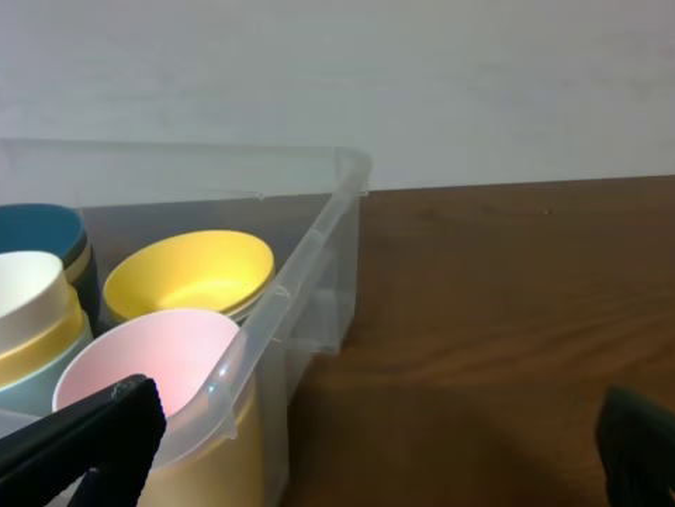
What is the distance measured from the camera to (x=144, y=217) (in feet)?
1.432

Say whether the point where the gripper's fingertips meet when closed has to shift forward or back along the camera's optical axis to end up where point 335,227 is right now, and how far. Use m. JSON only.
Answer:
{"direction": "forward", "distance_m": 0.159}

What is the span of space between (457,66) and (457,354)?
13.18 inches

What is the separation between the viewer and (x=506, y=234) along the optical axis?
18.61 inches

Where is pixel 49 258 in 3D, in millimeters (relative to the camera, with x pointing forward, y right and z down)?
(258, -155, 3)

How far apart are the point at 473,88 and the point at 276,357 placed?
1.409 feet

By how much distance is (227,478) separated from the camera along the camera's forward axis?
0.187m

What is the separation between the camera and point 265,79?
528mm

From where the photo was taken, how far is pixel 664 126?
52.4cm

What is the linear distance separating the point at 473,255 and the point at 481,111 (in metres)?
0.193

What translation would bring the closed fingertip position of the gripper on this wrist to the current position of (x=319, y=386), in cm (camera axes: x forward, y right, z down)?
(23.1, -1.9, 6.0)

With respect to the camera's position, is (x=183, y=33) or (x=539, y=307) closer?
(x=539, y=307)

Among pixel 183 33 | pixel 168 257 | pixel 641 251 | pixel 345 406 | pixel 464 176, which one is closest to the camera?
pixel 345 406

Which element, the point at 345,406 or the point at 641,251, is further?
the point at 641,251

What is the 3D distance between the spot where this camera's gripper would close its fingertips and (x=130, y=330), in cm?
16.0

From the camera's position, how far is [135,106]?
0.557 meters

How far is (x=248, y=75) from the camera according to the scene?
527 millimetres

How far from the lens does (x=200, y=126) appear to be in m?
0.562

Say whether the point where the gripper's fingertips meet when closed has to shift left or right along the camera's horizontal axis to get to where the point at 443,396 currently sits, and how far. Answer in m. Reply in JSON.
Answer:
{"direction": "right", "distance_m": 0.065}

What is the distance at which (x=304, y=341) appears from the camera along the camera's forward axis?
1.191 ft

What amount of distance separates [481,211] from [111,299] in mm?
391

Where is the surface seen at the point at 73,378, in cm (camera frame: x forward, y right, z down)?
(19.0, -10.5, 5.0)

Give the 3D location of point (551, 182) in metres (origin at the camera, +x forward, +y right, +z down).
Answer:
(0.570, 0.279, -0.092)

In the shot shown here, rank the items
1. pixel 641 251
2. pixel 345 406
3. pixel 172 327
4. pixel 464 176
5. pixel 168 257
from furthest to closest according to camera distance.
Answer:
1. pixel 464 176
2. pixel 641 251
3. pixel 168 257
4. pixel 345 406
5. pixel 172 327

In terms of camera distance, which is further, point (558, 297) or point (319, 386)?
point (558, 297)

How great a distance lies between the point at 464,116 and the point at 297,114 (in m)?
0.199

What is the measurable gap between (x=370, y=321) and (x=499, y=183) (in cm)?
30.9
